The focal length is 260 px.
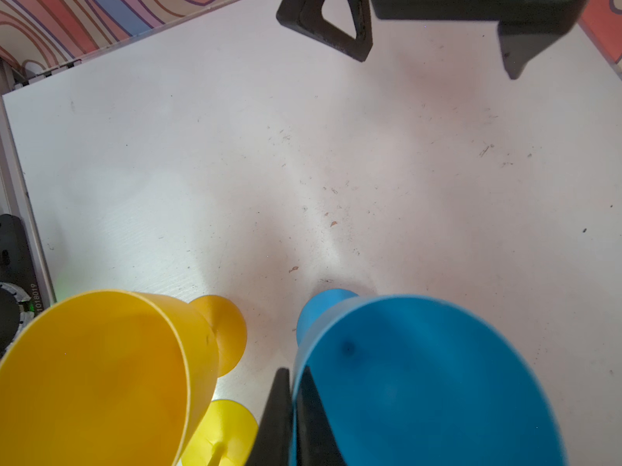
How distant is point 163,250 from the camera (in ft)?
0.873

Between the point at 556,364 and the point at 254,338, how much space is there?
305mm

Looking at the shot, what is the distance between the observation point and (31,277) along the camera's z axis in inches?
9.54

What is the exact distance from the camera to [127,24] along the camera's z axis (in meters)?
0.346

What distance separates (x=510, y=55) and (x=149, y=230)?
30.8 cm

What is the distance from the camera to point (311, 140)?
0.307 m

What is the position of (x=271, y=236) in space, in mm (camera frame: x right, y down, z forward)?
(-44, 3, 280)

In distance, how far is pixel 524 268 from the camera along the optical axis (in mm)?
302

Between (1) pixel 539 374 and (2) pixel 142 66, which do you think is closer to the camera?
(1) pixel 539 374

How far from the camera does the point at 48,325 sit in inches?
4.08

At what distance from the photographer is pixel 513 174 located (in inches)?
12.73

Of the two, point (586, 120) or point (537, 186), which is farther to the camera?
point (586, 120)

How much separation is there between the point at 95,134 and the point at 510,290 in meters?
0.489

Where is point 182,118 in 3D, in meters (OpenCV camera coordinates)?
(-0.153, -0.127, 0.297)

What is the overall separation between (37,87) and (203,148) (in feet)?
0.716

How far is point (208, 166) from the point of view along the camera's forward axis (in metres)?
0.289
